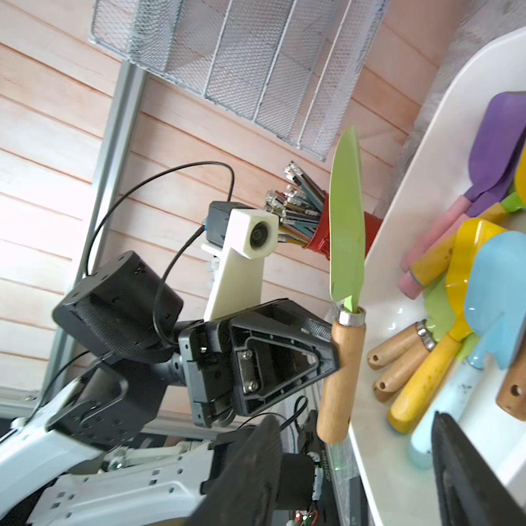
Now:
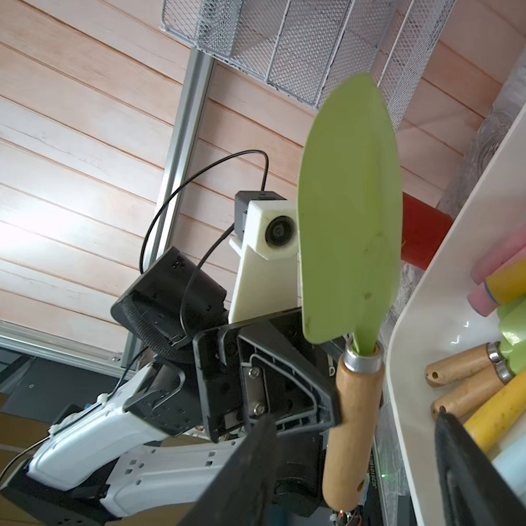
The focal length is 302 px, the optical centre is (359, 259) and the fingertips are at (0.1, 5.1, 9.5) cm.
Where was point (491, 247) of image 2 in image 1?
[415, 241]
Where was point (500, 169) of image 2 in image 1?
[416, 174]
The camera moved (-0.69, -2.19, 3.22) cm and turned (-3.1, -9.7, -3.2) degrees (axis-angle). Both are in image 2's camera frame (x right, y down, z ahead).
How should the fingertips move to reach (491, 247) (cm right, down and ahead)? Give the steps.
In image 1: (415, 241)
Lens distortion: small
Corrected for the turn = (415, 241) rotated by (3.1, 9.7, 3.2) degrees = (472, 228)
Disparity in x = 472 - 491 = -19 px
Pixels from centre = 472 - 359 = 113 px
Depth = (focal length * move right - pixels from centre * move ahead) / disparity = (302 * (-0.69) - 113 * 3.22) / (-19) = (-208.38 - 363.86) / (-19) = -572.24 / (-19) = 30.1 cm
Right of the camera = (x - centre x) * depth / focal length = (491 - 359) * 30.1 / 302 = 13.2 cm
Down from the camera = (y - centre y) * depth / focal length = (247 - 259) * 30.1 / 302 = -1.2 cm
Offset = (right, down, depth) - fingertips = (13.2, -1.2, 30.1) - (0.1, 5.1, 9.5) = (13.1, -6.3, 20.6) cm
Is that point where the fingertips would close? no
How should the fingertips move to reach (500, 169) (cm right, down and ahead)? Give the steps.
In image 1: (416, 174)
Lens distortion: small
Corrected for the turn = (416, 174) rotated by (3.1, 9.7, 3.2) degrees = (478, 156)
Disparity in x = 478 - 500 = -22 px
Pixels from centre = 478 - 359 = 119 px
Depth = (focal length * move right - pixels from centre * move ahead) / disparity = (302 * (-0.69) - 119 * 3.22) / (-22) = (-208.38 - 383.18) / (-22) = -591.56 / (-22) = 26.9 cm
Right of the camera ~ 12.6 cm
Down from the camera ~ -7.5 cm
Offset = (right, down, depth) - fingertips = (12.6, -7.5, 26.9) - (0.1, 5.1, 9.5) = (12.5, -12.6, 17.4) cm
Is that point where the fingertips would close? no
